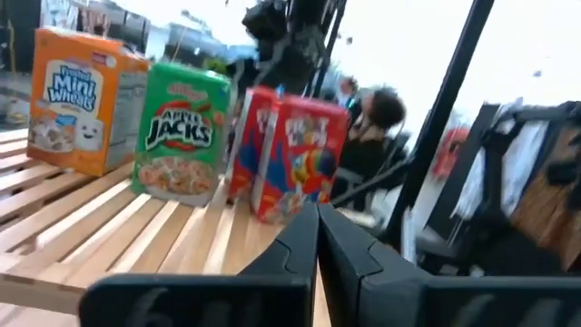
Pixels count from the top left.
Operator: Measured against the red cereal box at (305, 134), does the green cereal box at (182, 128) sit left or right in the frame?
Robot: left
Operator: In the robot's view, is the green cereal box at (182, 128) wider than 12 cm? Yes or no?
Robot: no
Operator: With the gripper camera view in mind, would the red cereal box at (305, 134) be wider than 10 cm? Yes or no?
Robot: no
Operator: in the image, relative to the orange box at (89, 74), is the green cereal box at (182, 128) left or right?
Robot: right
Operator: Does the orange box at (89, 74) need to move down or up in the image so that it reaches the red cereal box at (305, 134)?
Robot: down
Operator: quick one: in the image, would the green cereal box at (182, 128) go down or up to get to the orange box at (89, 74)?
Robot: up
